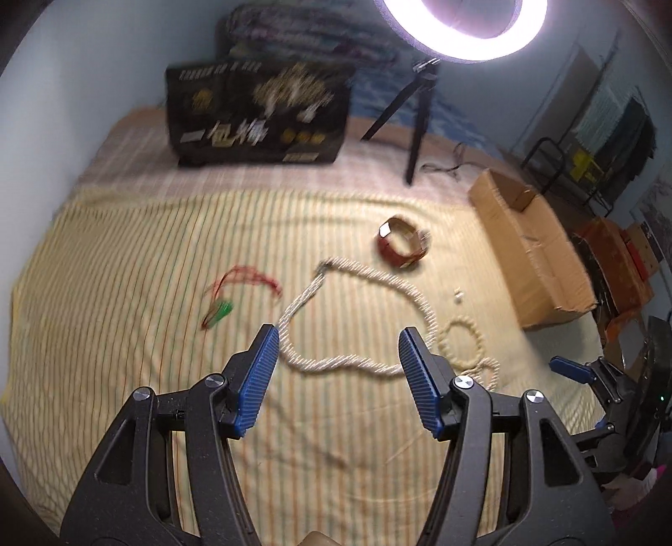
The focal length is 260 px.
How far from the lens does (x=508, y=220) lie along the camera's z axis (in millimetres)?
293

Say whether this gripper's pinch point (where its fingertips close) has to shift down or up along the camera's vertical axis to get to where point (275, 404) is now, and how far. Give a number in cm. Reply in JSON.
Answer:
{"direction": "down", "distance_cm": 7.4}

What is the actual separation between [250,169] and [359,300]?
0.223 meters

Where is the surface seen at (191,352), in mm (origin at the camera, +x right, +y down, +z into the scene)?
(-119, 72, 180)

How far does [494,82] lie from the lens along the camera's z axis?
1238 millimetres

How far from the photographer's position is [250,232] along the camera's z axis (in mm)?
258

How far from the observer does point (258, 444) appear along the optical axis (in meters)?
0.155

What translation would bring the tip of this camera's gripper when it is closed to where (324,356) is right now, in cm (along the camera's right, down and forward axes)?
(-1.0, 4.2, 7.7)

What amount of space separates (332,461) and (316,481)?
0.072ft

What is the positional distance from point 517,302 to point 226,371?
13.50 inches

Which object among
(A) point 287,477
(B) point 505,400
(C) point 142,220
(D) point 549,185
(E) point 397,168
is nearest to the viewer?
(B) point 505,400

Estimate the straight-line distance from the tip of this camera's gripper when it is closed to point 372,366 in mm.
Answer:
97

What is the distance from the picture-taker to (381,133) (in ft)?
1.524

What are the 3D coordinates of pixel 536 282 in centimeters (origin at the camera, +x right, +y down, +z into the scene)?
(24.1, 2.1, 24.2)

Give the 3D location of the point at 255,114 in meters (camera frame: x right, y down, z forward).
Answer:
(-0.101, -0.186, 0.272)

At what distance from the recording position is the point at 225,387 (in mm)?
70

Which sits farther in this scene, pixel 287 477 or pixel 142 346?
pixel 142 346

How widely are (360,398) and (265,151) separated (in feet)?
1.014

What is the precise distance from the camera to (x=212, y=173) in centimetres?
29.8

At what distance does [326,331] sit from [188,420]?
6.75 inches

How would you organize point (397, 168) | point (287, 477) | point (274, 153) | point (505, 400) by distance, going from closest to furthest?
point (505, 400) → point (287, 477) → point (274, 153) → point (397, 168)

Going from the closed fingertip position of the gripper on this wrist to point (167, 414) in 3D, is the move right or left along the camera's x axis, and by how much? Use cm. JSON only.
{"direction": "left", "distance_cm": 5.2}

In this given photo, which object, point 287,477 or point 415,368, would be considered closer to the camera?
point 415,368

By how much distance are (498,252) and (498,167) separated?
0.392 metres

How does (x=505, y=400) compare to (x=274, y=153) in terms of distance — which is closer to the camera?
(x=505, y=400)

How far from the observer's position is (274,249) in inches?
9.94

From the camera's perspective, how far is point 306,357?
0.204 m
